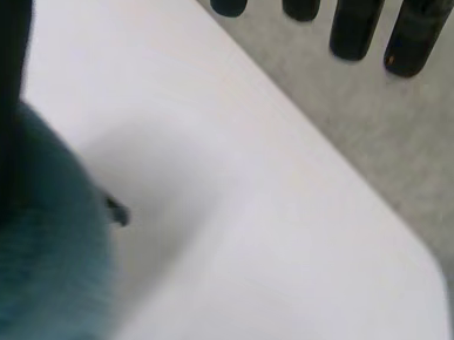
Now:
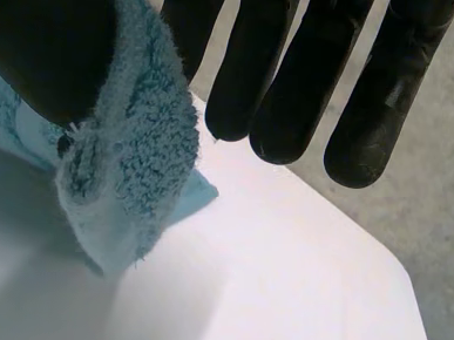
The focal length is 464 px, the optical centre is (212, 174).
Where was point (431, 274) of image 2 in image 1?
out of view
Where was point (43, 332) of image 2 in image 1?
out of view
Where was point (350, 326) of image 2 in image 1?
out of view
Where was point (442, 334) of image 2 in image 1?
out of view
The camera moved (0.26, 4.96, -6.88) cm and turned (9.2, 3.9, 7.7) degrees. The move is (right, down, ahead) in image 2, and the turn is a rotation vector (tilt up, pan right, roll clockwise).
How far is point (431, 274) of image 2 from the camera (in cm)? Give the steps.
In image 1: out of view, so can't triangulate
Depth ≈ 68.6 cm
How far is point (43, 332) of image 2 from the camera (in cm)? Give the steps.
In image 1: out of view, so can't triangulate
Depth ≈ 22.5 cm
